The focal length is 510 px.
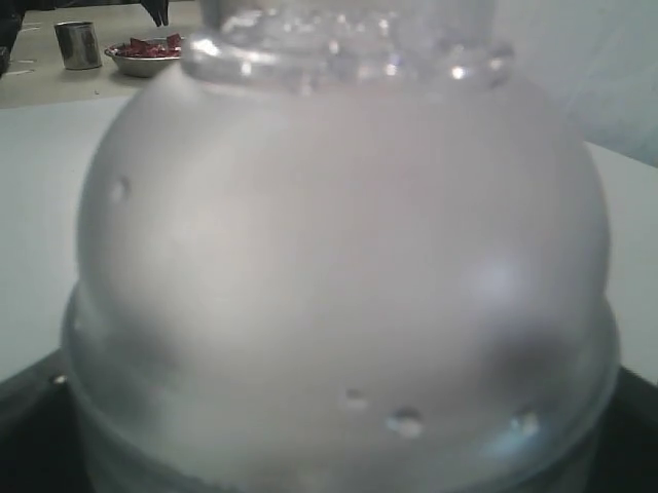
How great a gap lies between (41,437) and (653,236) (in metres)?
0.46

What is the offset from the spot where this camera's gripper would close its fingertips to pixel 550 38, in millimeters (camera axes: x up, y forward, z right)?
(288, 577, 302)

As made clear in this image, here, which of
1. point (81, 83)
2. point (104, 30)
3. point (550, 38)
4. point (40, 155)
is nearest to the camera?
point (40, 155)

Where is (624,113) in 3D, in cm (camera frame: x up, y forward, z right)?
(13.5, 62.0, 36.0)

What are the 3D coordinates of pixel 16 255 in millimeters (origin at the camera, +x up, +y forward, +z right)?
(-23, 385, -233)

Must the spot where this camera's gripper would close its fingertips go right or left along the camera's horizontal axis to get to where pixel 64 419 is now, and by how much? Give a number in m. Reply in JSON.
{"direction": "left", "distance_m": 0.048}

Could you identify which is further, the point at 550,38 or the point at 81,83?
the point at 81,83

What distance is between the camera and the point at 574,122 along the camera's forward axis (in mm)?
688

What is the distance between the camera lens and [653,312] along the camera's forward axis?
33.3 centimetres

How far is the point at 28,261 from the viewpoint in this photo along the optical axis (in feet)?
1.24

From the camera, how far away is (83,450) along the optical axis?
0.10m

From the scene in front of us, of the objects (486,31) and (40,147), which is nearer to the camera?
(40,147)

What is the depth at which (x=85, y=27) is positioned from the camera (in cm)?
100.5

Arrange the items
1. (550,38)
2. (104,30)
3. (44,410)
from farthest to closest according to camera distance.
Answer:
(104,30)
(550,38)
(44,410)

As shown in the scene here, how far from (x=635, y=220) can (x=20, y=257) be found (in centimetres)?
50.2

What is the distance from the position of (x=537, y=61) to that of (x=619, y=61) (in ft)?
0.41

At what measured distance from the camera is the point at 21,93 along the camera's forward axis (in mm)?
842

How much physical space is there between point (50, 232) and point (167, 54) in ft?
2.19

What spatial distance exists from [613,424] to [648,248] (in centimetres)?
37.8

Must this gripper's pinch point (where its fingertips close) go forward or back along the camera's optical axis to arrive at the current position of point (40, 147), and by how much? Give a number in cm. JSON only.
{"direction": "forward", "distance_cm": 47.4}

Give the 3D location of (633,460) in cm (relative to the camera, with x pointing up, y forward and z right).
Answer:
(-3.7, 8.1, 4.9)

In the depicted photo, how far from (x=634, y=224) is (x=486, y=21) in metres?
0.48

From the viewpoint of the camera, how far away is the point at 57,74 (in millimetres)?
975

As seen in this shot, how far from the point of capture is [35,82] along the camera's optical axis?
91.2 centimetres

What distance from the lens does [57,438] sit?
0.09 m

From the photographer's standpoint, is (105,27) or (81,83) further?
(105,27)

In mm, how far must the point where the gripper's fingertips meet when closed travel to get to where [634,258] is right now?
357
